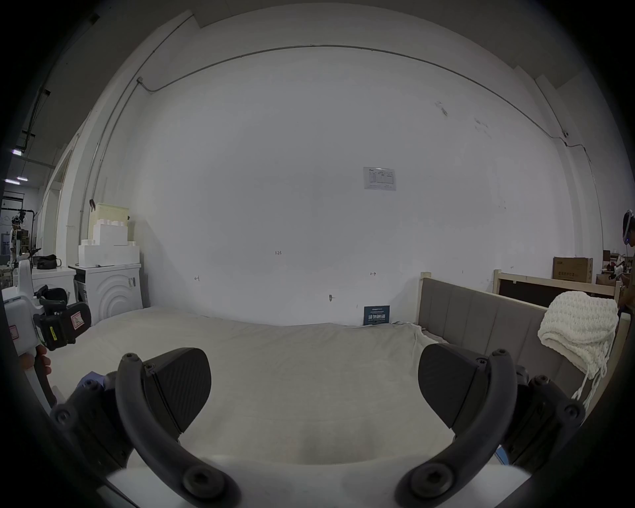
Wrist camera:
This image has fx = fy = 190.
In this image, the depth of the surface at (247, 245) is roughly 46.8 inches.
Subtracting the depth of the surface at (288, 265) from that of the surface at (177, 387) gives -44.6 inches.
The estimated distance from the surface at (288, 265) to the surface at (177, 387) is 44.9 inches.
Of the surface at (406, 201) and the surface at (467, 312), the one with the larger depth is the surface at (406, 201).
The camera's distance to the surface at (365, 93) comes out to 45.5 inches.
